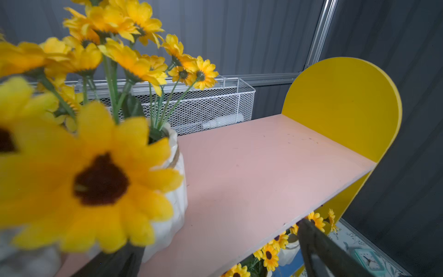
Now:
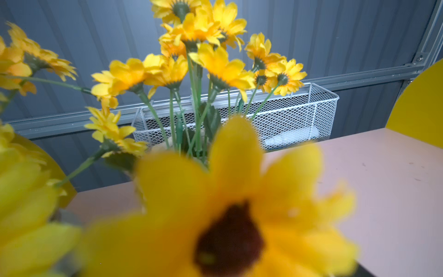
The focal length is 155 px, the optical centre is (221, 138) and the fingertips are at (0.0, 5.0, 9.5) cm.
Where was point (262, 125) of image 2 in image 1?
[200, 110]
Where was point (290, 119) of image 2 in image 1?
[221, 106]
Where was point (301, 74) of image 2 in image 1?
[214, 73]
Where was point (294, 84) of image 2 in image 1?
[210, 81]
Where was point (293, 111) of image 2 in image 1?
[222, 99]
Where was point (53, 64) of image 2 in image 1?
out of view
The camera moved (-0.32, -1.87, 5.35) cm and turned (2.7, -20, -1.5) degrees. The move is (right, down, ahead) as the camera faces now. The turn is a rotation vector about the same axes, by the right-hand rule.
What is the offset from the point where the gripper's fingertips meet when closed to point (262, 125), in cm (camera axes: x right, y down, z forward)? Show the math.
Same point in image 1: (200, 110)
Lens distortion: small
Without the rotation = (200, 110) rotated by (-2.7, 20, 1.5) degrees = (255, 117)
Parallax in y = 117 − 125 = -8 px, too small to triangulate
Depth by eye ≈ 31.5 cm
Right of the camera ≈ 8.4 cm
Down from the camera ≈ -2.5 cm
From the fingertips = (right, down, depth) − fingertips = (8.4, -2.5, 31.5) − (0.0, 5.0, 9.5) = (8.4, -7.5, 22.0) cm
Would closing now pinch that exact spot? no
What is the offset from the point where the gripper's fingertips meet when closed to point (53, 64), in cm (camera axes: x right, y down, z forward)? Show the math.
Same point in image 1: out of view, so can't triangulate
Depth by eye ≈ 11.0 cm
Right of the camera ≈ -11.9 cm
Down from the camera ≈ -4.9 cm
From the fingertips = (right, down, depth) − fingertips = (-11.9, -4.9, 11.0) − (0.0, 5.0, 9.5) = (-11.9, -9.9, 1.5) cm
Would closing now pinch that exact spot? no
